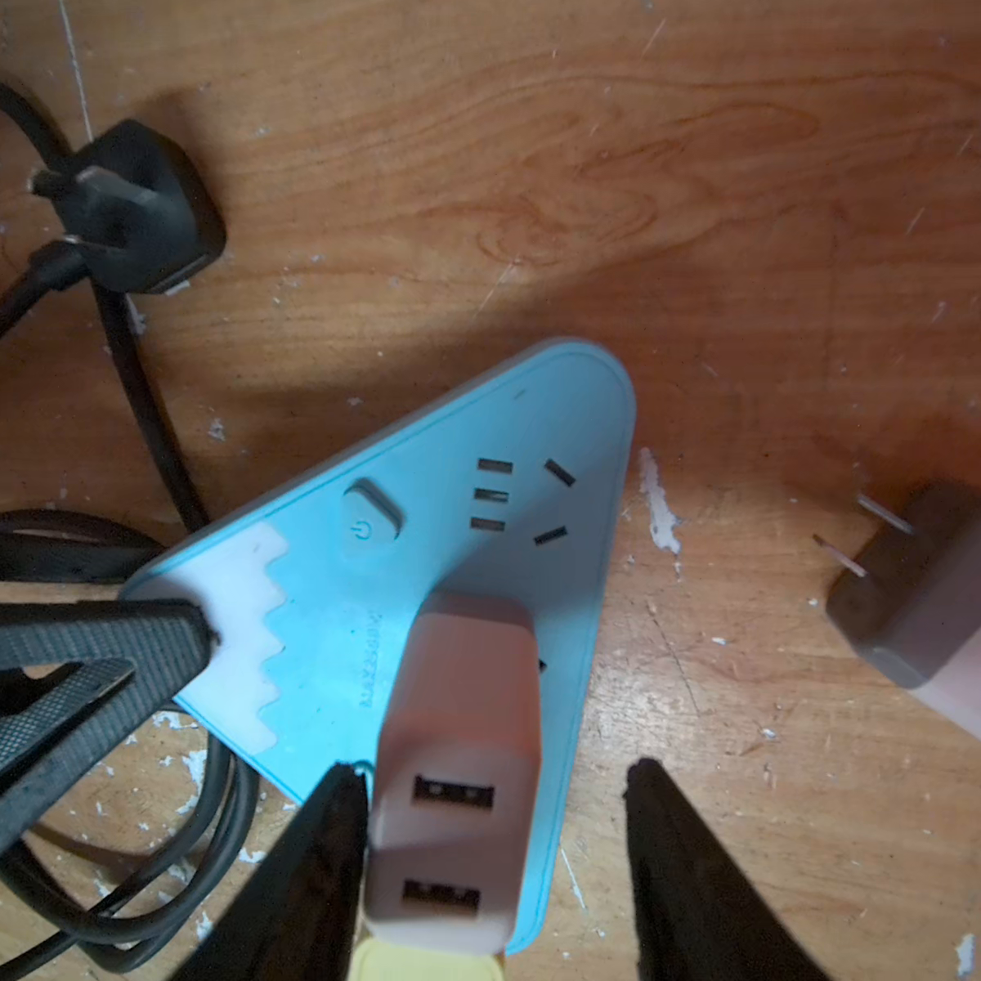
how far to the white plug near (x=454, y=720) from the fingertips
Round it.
2cm
